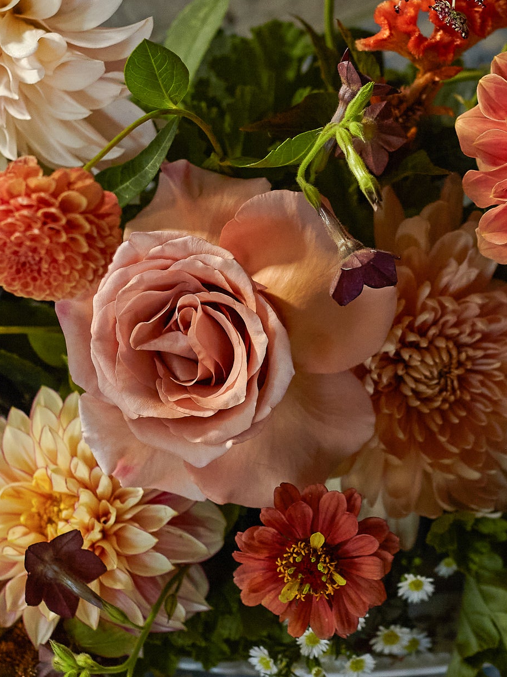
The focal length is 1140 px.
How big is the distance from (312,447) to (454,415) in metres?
0.07

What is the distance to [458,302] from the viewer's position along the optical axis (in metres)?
0.45

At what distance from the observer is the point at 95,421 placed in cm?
40

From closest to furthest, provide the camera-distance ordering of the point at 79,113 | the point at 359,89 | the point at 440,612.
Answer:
the point at 359,89 < the point at 79,113 < the point at 440,612

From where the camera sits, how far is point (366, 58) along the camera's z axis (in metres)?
0.47

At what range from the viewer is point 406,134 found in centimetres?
42

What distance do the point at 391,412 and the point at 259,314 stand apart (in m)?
0.10

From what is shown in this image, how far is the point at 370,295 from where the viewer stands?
40 centimetres

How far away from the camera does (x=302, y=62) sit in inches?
23.2

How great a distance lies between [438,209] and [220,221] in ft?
0.32

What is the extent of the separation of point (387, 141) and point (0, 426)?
203mm

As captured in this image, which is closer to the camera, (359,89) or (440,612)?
(359,89)

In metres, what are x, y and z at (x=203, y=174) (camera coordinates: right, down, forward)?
(-0.02, -0.06, 0.43)

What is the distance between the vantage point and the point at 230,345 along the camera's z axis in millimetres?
392

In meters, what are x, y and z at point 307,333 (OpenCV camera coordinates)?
(0.02, 0.00, 0.41)

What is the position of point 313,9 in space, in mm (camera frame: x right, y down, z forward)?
(56, -300, 1044)

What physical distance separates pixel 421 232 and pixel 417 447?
0.29 feet

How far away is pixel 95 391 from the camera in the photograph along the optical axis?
0.40 metres

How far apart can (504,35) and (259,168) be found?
541mm

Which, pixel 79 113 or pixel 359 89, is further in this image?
pixel 79 113

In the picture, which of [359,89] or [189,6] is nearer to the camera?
[359,89]

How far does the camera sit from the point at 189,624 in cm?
51

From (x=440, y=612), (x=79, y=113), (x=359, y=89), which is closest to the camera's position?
(x=359, y=89)
